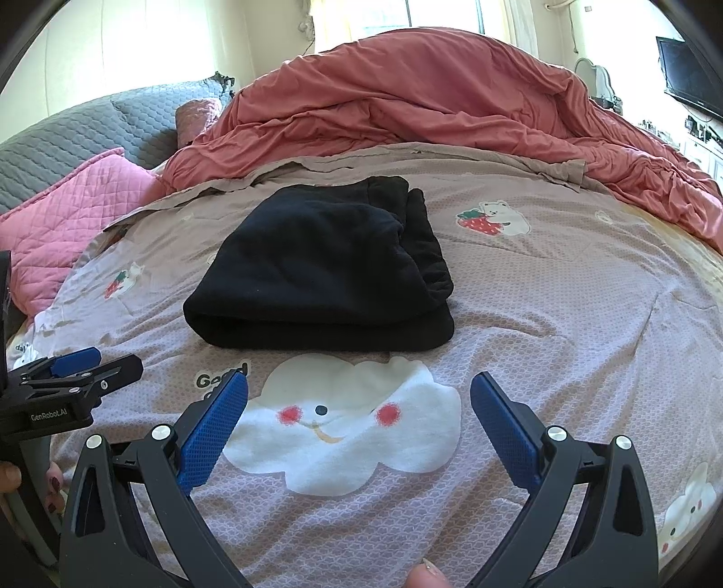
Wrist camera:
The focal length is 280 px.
[INFO] farther from lens, the rumpled coral duvet at x=429, y=100 or the point at x=270, y=338: The rumpled coral duvet at x=429, y=100.
[INFO] distance to the point at x=247, y=301 minus distance to the point at x=447, y=476: 0.07 m.
[INFO] further back: the point at x=378, y=116 or the point at x=262, y=67: The point at x=262, y=67.
